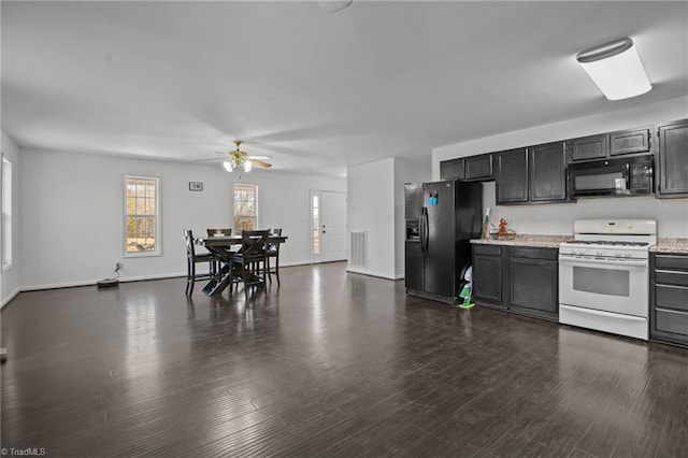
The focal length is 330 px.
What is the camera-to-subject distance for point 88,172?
632 centimetres

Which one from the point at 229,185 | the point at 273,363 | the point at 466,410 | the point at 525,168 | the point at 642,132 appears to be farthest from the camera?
the point at 229,185

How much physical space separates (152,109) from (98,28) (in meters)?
1.66

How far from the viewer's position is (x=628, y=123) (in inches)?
149

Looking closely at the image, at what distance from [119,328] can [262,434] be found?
277cm

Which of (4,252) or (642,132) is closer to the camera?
(642,132)

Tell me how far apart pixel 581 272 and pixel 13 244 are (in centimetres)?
792

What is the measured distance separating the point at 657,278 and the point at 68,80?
579 centimetres

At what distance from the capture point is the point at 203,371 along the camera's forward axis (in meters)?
2.63

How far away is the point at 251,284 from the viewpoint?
218 inches

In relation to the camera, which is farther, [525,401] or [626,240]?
[626,240]

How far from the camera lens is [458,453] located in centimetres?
168

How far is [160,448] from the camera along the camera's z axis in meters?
1.71

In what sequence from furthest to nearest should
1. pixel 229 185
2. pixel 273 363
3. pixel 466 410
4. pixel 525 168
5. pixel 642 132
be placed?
pixel 229 185, pixel 525 168, pixel 642 132, pixel 273 363, pixel 466 410

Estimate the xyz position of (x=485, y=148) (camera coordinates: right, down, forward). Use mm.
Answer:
(2142, -1213, 5070)

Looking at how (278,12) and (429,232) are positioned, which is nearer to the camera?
(278,12)

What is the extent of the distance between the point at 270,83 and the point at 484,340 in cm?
323

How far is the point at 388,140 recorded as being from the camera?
538cm

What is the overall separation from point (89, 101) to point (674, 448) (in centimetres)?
540

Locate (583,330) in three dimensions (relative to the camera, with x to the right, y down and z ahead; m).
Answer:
(2.55, 1.08, 3.57)

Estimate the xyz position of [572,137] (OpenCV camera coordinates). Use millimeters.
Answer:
(2858, -1150, 4188)

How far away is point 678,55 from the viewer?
2.64 metres

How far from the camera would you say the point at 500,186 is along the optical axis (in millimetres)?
4586
